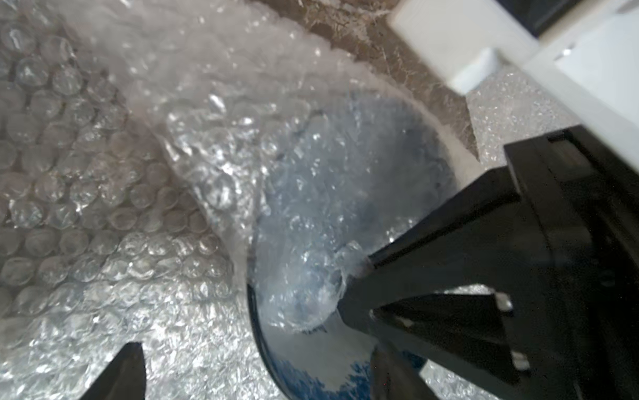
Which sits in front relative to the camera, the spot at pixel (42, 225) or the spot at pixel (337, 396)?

The spot at pixel (42, 225)

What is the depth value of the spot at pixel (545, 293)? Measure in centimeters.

Roughly 11.0 cm

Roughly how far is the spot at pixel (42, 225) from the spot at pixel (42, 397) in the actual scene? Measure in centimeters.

Roughly 5.8 cm

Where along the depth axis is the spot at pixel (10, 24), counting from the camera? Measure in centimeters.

Roughly 10.1 cm

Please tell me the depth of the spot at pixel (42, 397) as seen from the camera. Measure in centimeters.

Roughly 11.8 cm

